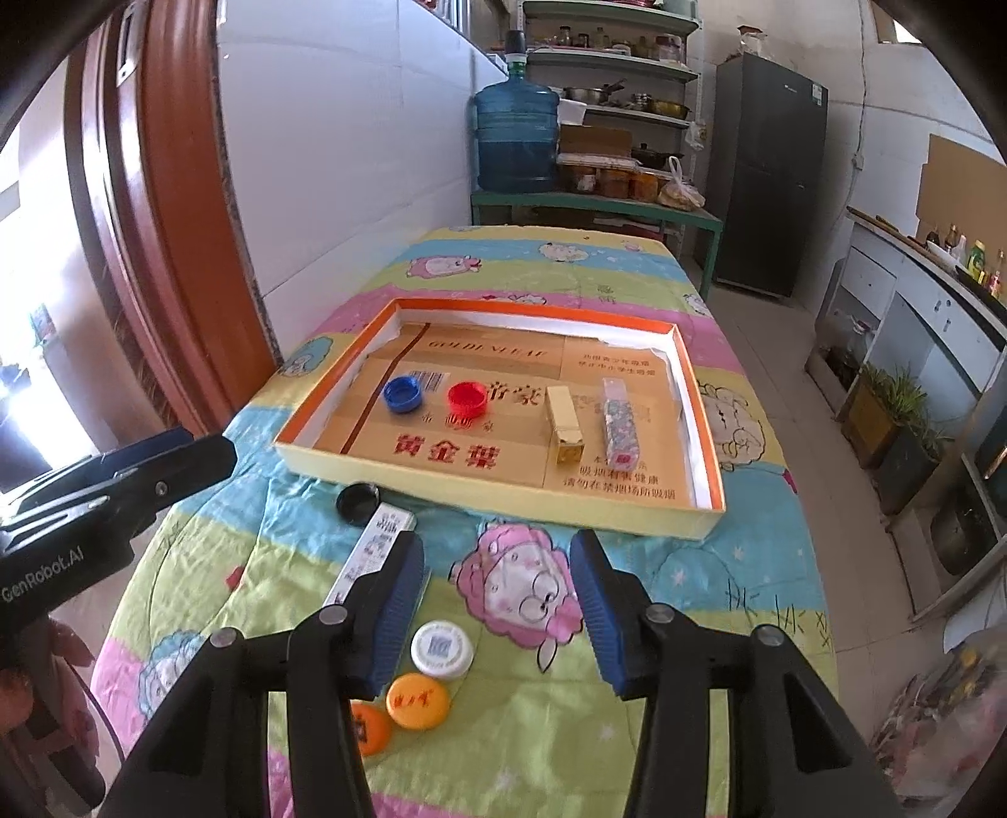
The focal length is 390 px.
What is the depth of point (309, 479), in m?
0.257
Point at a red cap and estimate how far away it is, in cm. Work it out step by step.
Location: (466, 399)
Opposite edges: (448, 402), (487, 397)
Size in pixels = sqrt((487 - 448)^2 + (402 - 397)^2) = 39 px
Actual size: about 3.0 cm
Depth = focal length * actual size / size in pixels = 390 * 3.0 / 39 = 30.0 cm
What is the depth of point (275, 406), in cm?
31.5
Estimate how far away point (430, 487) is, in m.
0.226
